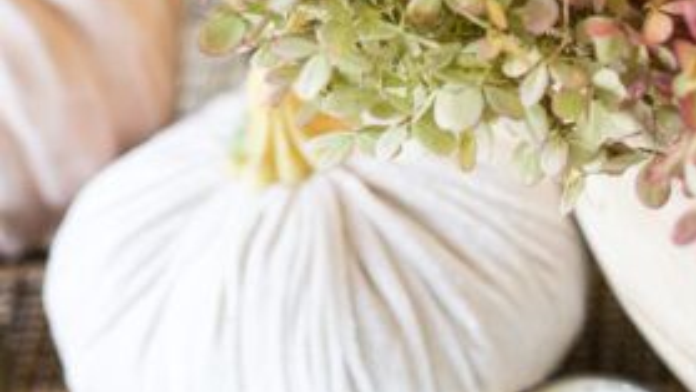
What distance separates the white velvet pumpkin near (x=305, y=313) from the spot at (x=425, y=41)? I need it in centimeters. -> 14.7 cm.
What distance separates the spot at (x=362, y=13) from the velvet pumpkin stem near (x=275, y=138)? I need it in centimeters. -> 14.2 cm.
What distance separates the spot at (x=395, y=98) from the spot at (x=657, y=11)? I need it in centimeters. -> 6.8 cm.
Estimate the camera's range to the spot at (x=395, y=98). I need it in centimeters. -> 71.1 cm.
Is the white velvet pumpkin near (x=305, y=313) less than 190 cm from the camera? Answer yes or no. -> Yes.
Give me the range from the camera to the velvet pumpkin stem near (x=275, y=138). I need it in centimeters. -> 83.6 cm.
